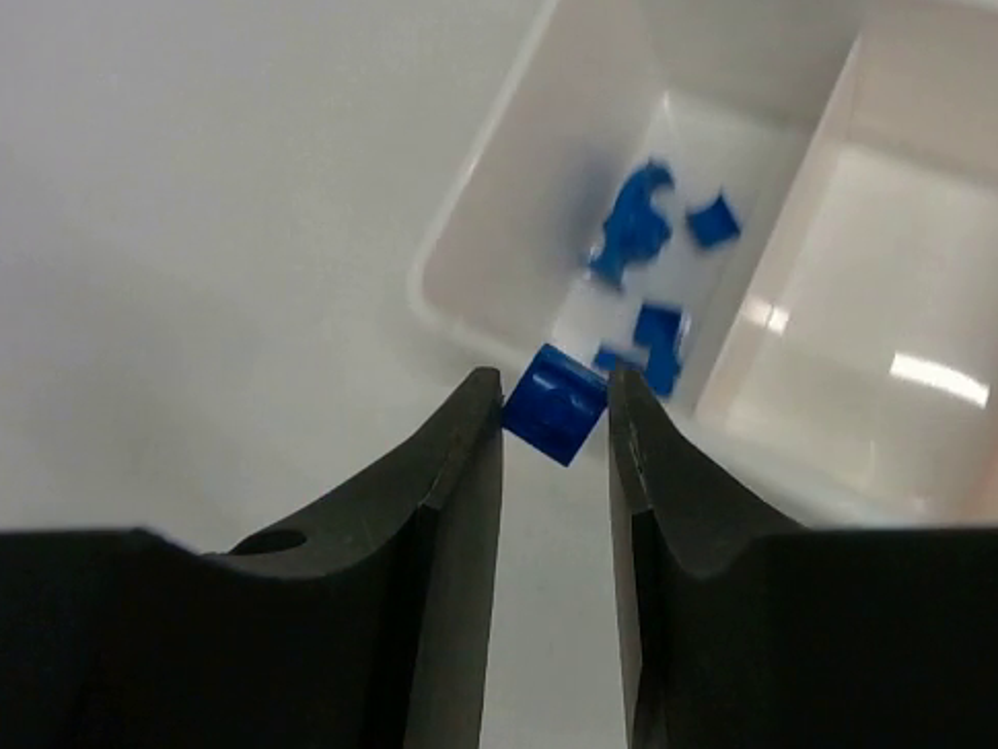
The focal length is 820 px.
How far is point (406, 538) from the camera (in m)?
0.07
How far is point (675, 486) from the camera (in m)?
0.09
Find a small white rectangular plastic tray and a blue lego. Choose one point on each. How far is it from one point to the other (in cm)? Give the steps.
Small white rectangular plastic tray: pixel (933, 153), depth ≈ 28.8 cm
Blue lego: pixel (556, 404), depth ≈ 14.8 cm
Gap across the image ≈ 14.5 cm
Depth gap = 28.8 - 14.8 = 14.0 cm
Distance = √(gap across the image² + depth gap²) = √(14.5² + 14.0²) = 20.2 cm
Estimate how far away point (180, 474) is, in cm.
34.7
